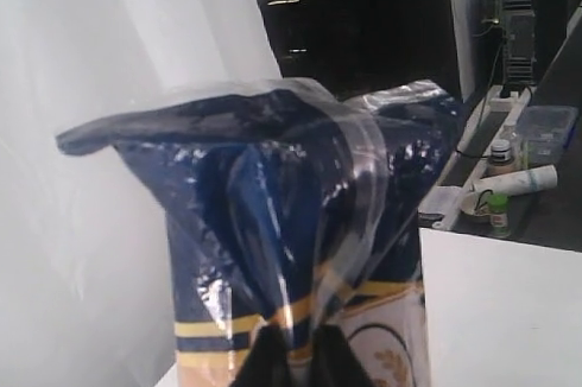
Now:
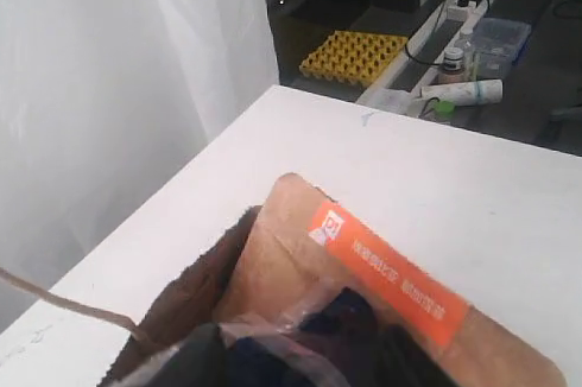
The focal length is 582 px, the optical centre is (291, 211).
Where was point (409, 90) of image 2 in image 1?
[461, 185]
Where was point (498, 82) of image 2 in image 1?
[551, 168]
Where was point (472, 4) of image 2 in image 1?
[514, 94]
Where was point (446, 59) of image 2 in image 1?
[493, 152]
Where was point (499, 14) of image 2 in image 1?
[543, 101]
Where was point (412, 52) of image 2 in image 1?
[460, 148]
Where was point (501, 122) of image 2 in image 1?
[562, 207]
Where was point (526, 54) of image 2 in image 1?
[578, 135]
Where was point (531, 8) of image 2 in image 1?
[576, 91]
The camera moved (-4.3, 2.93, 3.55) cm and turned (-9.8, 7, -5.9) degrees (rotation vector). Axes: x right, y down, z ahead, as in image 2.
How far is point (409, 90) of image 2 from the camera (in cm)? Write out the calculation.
Same point in image 1: (461, 185)
Lens distortion: small
Corrected for the turn = (461, 185) rotated by (9.8, -7, 5.9) degrees = (396, 100)
Parallax in x = 396 − 409 = -13 px
Pixels from centre = 396 − 291 = 105 px
Depth = (focal length × move right − pixels from centre × move ahead) ÷ parallax = (582 × (-4.3) − 105 × 3.55) ÷ (-13) = (-2502.6 − 372.75) ÷ (-13) = -2875.35 ÷ (-13) = 221.2 cm
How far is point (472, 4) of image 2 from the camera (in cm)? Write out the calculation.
Same point in image 1: (514, 94)
Lens distortion: small
Corrected for the turn = (514, 94) rotated by (9.8, -7, 5.9) degrees = (460, 13)
Parallax in x = 460 − 472 = -12 px
Pixels from centre = 460 − 291 = 169 px
Depth = (focal length × move right − pixels from centre × move ahead) ÷ parallax = (582 × (-4.3) − 169 × 3.55) ÷ (-12) = (-2502.6 − 599.95) ÷ (-12) = -3102.55 ÷ (-12) = 258.5 cm
